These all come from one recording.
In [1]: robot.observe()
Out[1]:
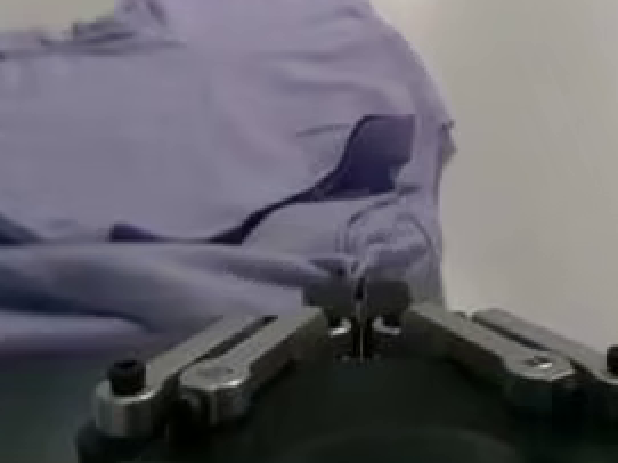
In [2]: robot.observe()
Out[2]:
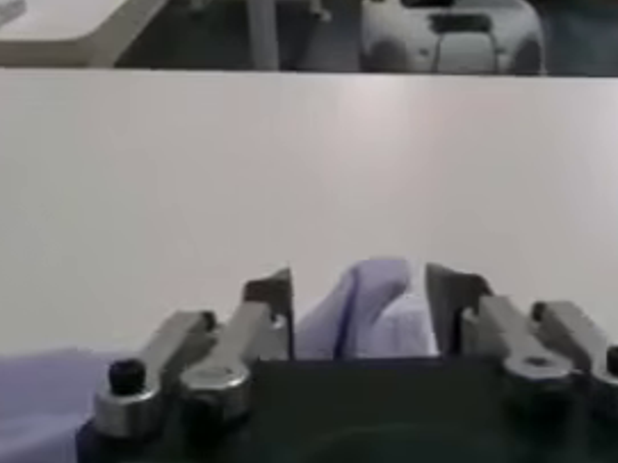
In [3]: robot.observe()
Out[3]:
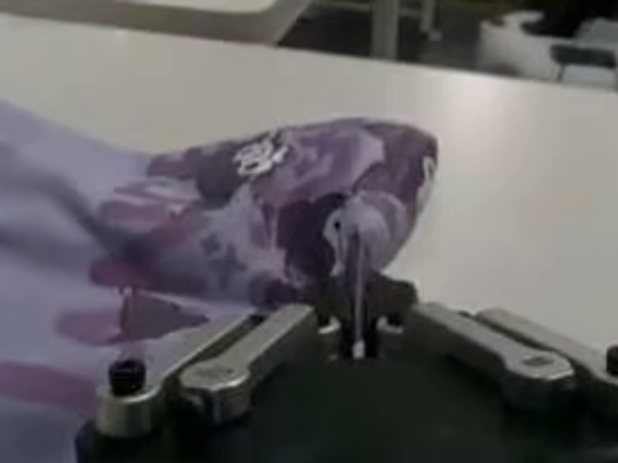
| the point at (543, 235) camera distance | 31.3 cm |
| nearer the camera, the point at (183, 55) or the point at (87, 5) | The point at (183, 55) |
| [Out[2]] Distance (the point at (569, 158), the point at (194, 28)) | 275.6 cm |
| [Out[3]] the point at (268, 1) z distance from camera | 58.0 cm |
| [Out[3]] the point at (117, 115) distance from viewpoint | 40.1 cm |
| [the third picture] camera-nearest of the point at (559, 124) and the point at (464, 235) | The point at (464, 235) |
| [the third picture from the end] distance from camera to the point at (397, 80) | 41.1 cm |
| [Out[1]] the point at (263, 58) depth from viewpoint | 44.2 cm |
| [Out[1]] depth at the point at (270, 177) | 34.3 cm |
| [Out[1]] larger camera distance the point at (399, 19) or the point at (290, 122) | The point at (399, 19) |
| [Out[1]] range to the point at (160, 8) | 51.0 cm |
